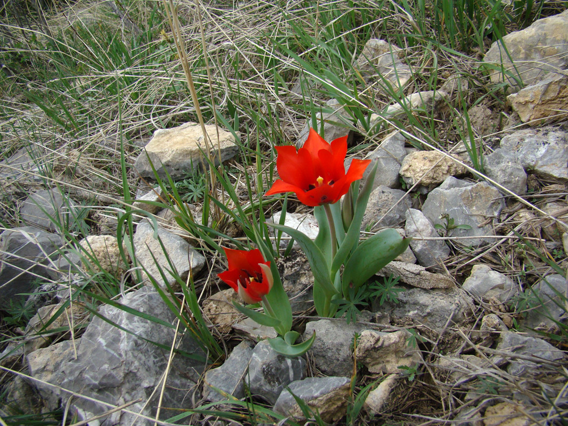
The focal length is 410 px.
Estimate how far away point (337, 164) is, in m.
0.42
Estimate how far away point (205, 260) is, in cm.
59.8
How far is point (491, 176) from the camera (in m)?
0.60
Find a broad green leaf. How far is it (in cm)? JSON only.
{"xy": [355, 223], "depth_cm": 44.1}
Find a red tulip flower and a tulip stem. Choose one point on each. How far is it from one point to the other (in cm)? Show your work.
Red tulip flower: pixel (316, 170), depth: about 43.6 cm
Tulip stem: pixel (331, 229), depth: about 44.3 cm
Offset across the image: about 6.5 cm
Depth offset = 44.3 - 43.6 = 0.7 cm
Total distance = sqrt(offset across the image^2 + depth offset^2) = sqrt(6.5^2 + 0.7^2) = 6.5 cm
